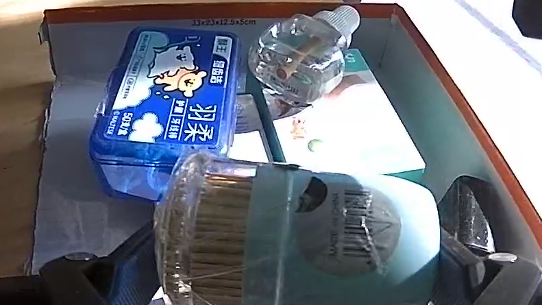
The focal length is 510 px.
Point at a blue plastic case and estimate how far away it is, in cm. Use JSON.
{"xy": [168, 105], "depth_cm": 20.7}
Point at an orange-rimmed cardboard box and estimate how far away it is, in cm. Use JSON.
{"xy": [492, 153], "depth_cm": 23.5}
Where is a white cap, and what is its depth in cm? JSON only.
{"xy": [341, 20], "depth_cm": 27.5}
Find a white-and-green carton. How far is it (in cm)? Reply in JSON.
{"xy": [348, 126], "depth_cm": 25.1}
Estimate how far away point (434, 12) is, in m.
1.192
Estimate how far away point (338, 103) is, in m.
0.261
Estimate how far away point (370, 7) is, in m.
0.311
